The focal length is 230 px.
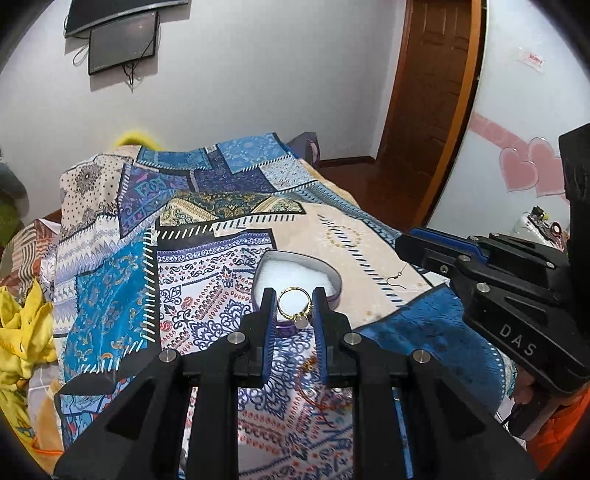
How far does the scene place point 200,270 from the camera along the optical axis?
0.27 meters

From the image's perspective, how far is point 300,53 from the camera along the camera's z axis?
1152mm

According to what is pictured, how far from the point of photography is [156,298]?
22.7cm

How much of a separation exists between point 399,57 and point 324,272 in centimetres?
218.0

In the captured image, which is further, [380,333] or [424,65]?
[424,65]

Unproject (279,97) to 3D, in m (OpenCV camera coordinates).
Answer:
(-0.109, -0.951, 1.325)

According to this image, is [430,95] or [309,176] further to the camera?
[430,95]

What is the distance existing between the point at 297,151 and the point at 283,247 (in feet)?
4.16

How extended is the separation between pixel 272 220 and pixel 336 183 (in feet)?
5.08

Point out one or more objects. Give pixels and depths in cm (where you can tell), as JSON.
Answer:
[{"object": "gold ring", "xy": [292, 306]}, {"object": "earring hook", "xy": [396, 277], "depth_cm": 28.4}, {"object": "wooden door", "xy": [423, 92], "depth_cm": 135.5}, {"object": "heart-shaped box", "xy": [295, 267], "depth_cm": 27.4}]

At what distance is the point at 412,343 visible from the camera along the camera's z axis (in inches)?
7.97

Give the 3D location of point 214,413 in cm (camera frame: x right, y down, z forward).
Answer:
(-2.2, 4.7, 4.4)

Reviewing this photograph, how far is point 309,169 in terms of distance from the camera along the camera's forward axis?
0.69m

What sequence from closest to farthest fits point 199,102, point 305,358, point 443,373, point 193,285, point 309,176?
1. point 443,373
2. point 305,358
3. point 193,285
4. point 309,176
5. point 199,102

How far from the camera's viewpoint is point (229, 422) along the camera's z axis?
4.3 cm

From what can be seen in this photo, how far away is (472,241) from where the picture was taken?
0.11 m

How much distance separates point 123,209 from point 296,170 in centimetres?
48.9

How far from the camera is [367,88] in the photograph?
5.194 ft
